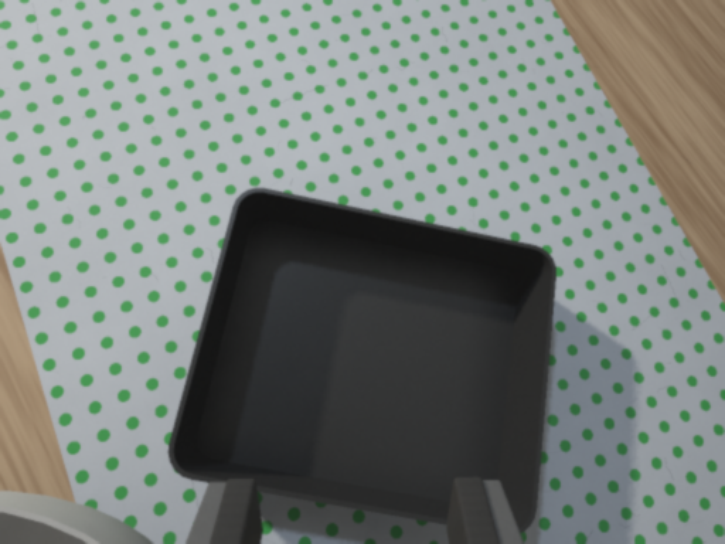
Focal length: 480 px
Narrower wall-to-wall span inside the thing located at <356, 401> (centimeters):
11.3
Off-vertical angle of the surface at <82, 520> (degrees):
3
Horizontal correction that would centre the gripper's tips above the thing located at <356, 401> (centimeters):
4.1
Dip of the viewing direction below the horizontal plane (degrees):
75
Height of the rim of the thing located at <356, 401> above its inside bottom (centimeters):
3.7
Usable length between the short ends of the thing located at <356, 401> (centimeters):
13.8
